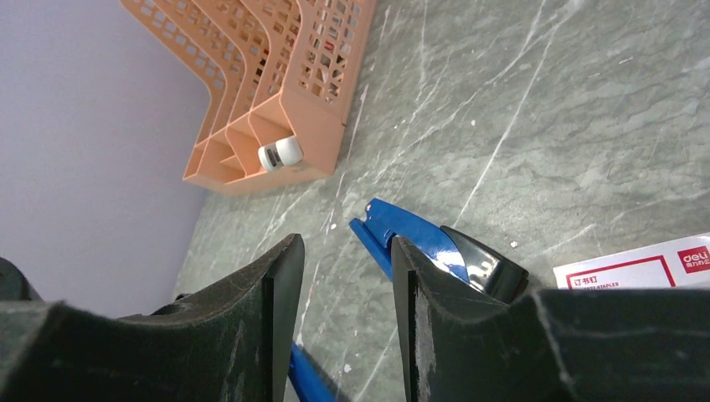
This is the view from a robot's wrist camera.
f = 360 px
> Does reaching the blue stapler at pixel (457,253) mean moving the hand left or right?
right
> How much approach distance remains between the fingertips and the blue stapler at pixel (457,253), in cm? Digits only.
3.9
